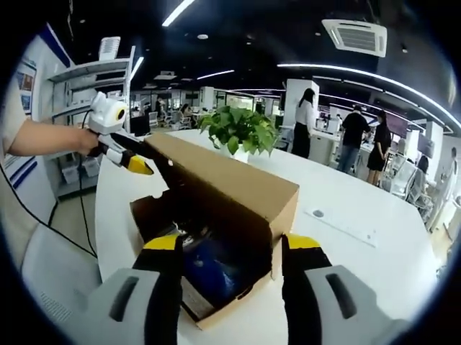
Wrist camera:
1. From where this photo was taken, how far away is the potted green plant? Give it in inches.
about 24.8 in
2. how long is the potted green plant
Give it in inches.
about 15.5 in
